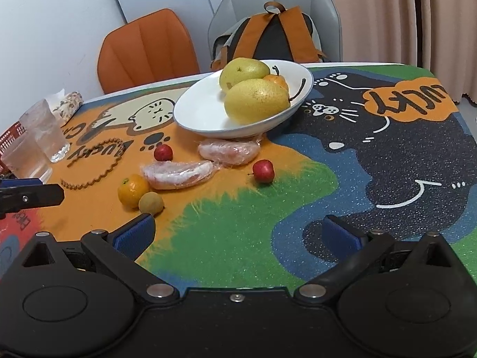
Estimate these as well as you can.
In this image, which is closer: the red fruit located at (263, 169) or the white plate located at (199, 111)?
the red fruit
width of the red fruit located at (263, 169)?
approximately 2.1 centimetres
